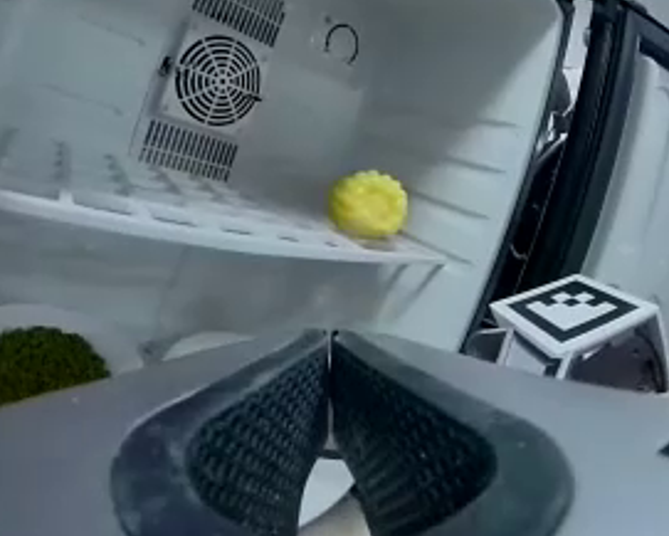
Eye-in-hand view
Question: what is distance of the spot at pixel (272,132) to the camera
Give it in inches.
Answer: Around 13.7 inches

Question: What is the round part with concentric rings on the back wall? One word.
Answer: Fan

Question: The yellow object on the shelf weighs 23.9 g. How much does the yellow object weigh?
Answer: The yellow object weighs 23.9 g.

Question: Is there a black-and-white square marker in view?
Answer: Yes, there is a black-and-white square marker on the right.

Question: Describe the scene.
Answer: A gripper with two dark, textured fingers points into a white compartment that looks like the inside of a fridge. A yellow, bumpy object sits on a shelf near a vented back wall, and something green and leafy-looking is at the lower left. A black-and-white square marker is on the right.

